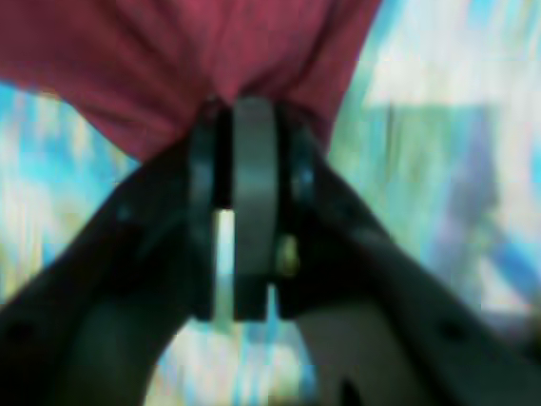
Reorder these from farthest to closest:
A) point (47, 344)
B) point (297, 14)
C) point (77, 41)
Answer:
point (77, 41) → point (297, 14) → point (47, 344)

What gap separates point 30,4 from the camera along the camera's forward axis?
17.2cm

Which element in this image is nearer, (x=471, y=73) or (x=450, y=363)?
(x=450, y=363)

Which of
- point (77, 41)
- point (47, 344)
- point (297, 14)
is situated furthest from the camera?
point (77, 41)

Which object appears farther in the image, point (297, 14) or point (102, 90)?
point (102, 90)

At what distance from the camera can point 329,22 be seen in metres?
0.14

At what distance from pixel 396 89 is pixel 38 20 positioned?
0.407 feet

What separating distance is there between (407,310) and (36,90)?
0.16 meters

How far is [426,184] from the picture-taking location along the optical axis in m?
0.17

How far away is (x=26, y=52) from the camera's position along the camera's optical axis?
177 mm

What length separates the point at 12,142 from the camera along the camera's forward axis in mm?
213

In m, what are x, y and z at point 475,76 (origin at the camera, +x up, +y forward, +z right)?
(0.038, 0.154, 0.061)

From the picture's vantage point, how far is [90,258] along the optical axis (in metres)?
0.07

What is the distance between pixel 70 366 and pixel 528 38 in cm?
14.6

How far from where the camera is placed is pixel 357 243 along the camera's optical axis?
3.17 inches

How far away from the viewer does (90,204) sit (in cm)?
20.9

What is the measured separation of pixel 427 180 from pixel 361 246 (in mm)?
96

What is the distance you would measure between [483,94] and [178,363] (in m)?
0.16

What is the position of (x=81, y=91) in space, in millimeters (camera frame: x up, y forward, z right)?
(38, 172, -65)

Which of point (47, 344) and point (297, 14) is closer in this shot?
point (47, 344)

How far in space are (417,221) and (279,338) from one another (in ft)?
0.23

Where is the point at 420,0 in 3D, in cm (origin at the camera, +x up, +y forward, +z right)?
(6.0, 15.1, 4.4)

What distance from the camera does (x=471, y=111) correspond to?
15.8 centimetres
